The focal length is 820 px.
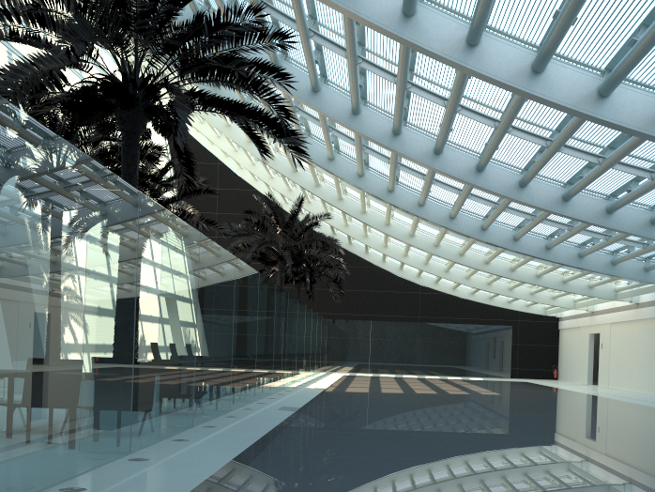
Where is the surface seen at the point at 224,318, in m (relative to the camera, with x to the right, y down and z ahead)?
(-1.64, 1.18, 13.20)

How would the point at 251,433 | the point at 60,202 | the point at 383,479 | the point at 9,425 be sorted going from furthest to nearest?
the point at 251,433 > the point at 383,479 > the point at 60,202 > the point at 9,425

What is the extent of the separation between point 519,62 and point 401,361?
2995 cm

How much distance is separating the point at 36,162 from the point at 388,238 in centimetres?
2770

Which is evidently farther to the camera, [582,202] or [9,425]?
[582,202]

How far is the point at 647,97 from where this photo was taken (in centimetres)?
1120

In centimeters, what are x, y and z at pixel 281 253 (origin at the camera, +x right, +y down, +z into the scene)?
(-168, 29, 3028)

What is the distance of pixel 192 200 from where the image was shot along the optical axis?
1698 inches

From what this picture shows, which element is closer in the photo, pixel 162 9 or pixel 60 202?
pixel 60 202

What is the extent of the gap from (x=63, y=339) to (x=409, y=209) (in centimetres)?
1765

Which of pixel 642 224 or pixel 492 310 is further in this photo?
pixel 492 310

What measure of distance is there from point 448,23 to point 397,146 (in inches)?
240

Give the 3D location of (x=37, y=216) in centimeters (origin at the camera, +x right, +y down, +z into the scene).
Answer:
(-204, -19, 601)

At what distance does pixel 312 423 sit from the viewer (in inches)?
495

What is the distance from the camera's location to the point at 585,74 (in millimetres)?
11285

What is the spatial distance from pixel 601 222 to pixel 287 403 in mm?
7589

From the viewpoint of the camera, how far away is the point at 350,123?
17.6 meters

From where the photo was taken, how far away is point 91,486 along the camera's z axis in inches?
246

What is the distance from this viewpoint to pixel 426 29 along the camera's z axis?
11485 millimetres

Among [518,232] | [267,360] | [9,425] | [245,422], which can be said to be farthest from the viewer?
[518,232]

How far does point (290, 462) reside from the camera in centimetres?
820

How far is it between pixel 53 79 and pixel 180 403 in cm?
429

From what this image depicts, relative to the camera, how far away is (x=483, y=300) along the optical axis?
41.1m
